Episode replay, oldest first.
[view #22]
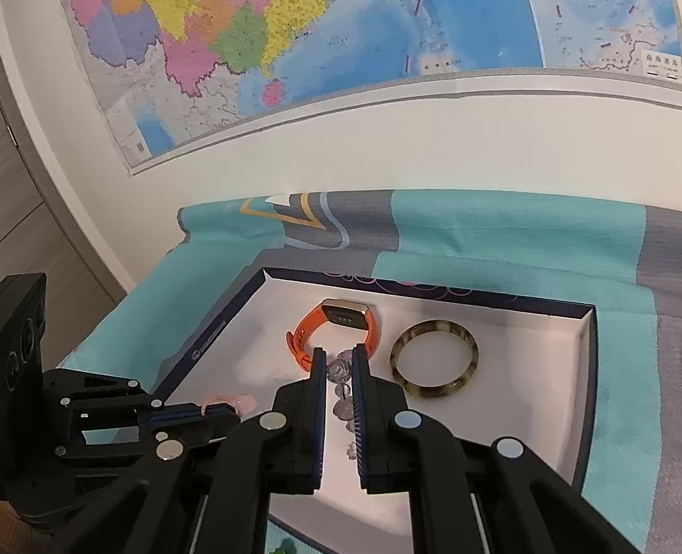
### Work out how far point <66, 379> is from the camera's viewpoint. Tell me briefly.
Approximately 158mm.

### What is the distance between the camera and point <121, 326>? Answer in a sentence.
The camera is 397mm from point <121, 326>.

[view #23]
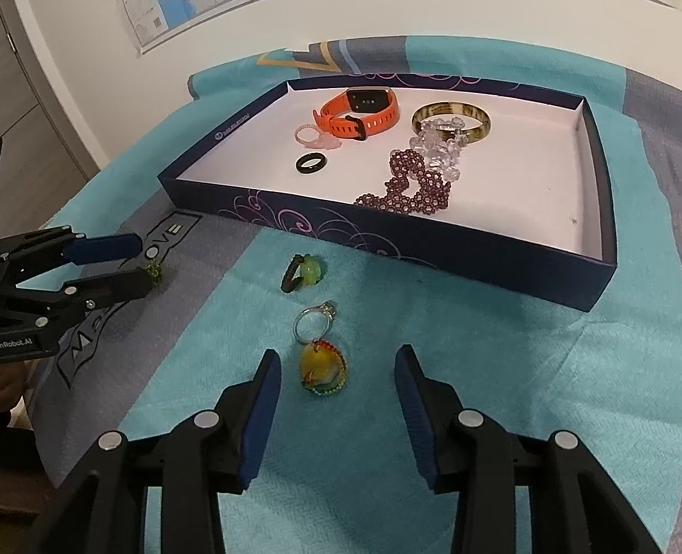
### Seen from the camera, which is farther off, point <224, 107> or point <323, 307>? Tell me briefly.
point <224, 107>

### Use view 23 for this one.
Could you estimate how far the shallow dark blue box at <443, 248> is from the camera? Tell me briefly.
136mm or so.

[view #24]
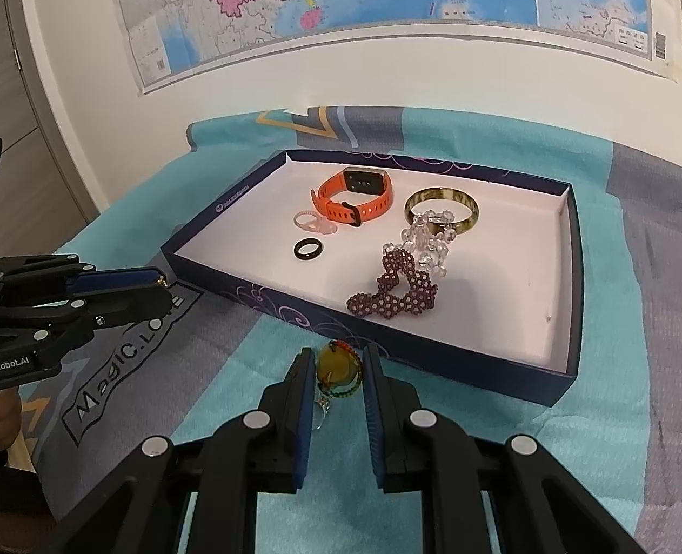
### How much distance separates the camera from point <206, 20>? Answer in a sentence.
It's about 394mm away.

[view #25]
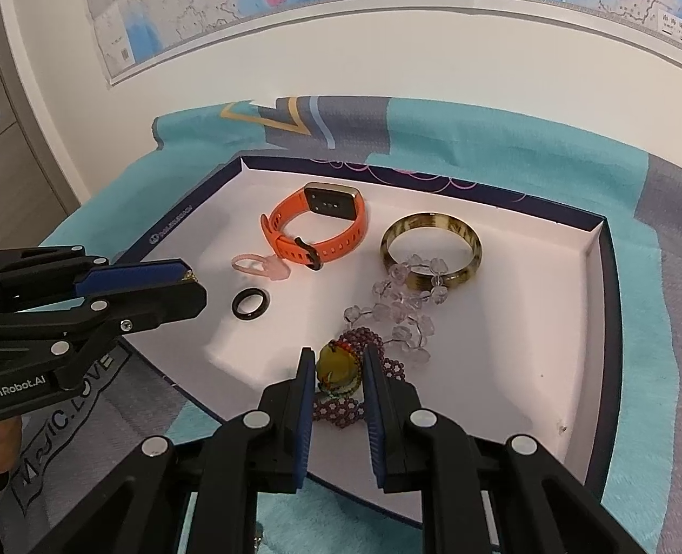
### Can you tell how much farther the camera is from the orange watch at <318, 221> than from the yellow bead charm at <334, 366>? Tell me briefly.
Around 115mm, I think.

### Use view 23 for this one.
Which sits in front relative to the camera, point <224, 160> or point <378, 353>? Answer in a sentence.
Point <378, 353> is closer.

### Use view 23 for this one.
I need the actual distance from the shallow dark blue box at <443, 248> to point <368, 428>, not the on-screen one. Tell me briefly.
Roughly 79mm in a straight line.

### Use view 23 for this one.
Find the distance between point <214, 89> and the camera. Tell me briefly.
About 496mm.

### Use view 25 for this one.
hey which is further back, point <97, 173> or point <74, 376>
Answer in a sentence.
Point <97, 173> sits farther back.

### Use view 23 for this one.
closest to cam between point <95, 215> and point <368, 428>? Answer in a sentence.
I'd say point <368, 428>.

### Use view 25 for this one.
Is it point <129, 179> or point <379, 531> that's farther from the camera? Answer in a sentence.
Point <129, 179> is more distant.

